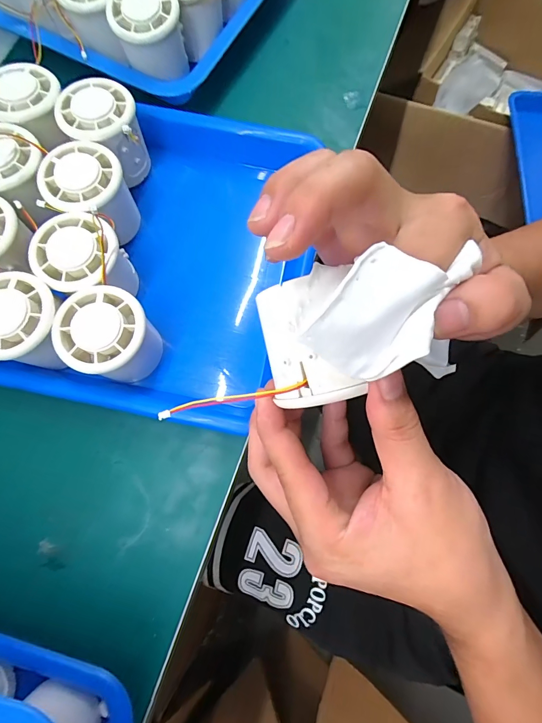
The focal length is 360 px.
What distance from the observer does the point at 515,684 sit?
6.54 inches

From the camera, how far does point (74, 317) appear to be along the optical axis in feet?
0.752

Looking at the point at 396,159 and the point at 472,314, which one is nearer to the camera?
the point at 472,314

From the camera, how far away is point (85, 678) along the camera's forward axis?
0.210m

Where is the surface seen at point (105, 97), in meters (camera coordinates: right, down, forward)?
(-0.122, -0.194, 0.267)

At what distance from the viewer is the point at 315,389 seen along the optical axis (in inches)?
6.23

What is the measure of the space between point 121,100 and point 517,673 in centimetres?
41.7

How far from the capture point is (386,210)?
14.7 cm

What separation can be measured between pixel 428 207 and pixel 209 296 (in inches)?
7.45

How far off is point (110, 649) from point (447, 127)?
2.990 ft

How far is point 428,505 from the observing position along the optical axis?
0.151 metres

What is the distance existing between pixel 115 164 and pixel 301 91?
21.1 centimetres

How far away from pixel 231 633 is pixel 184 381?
85.6 cm

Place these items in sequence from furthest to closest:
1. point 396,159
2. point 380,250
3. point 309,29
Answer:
point 396,159, point 309,29, point 380,250

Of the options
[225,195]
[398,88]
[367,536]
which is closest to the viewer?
[367,536]

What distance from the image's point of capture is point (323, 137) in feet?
1.112

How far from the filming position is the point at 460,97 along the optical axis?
0.739m

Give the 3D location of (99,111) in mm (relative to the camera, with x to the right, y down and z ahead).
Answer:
(-125, -183, 265)

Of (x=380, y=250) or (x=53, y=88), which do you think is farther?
(x=53, y=88)

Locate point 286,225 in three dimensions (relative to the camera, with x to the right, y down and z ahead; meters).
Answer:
(0.005, -0.047, 0.125)

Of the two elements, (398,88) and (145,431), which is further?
(398,88)

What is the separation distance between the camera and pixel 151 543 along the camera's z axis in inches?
10.00

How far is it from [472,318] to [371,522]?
95mm
